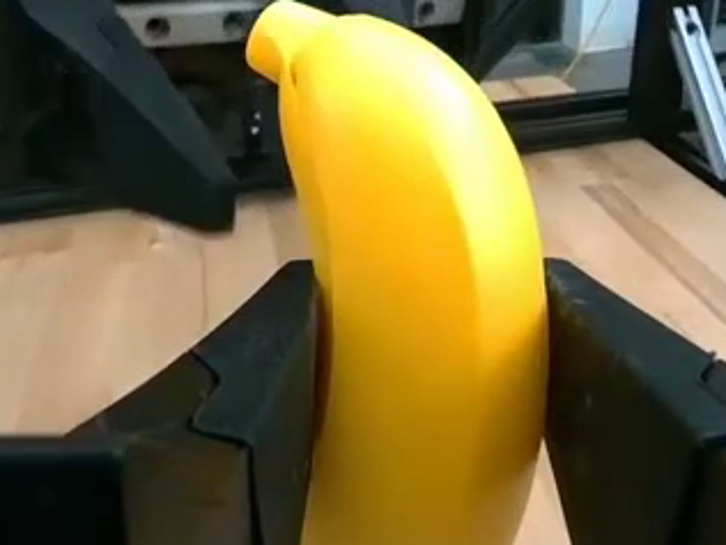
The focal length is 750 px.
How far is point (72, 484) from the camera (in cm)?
3.5
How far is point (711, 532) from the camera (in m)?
0.057
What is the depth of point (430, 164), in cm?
8.7
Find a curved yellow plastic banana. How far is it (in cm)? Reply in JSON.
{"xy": [405, 159], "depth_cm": 8.8}
